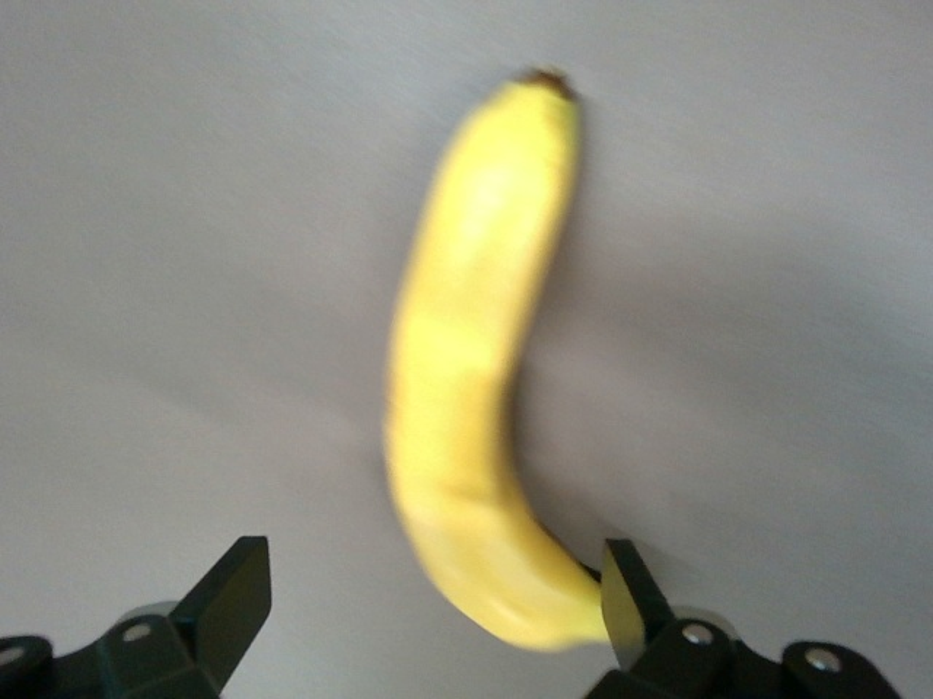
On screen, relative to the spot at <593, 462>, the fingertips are lower.
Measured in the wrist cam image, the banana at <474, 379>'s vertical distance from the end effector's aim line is 0.055 meters up.
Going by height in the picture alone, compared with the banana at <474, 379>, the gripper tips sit lower.
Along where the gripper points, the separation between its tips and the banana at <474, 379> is 0.007 meters.
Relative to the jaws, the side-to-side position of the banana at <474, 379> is 0.011 meters right.
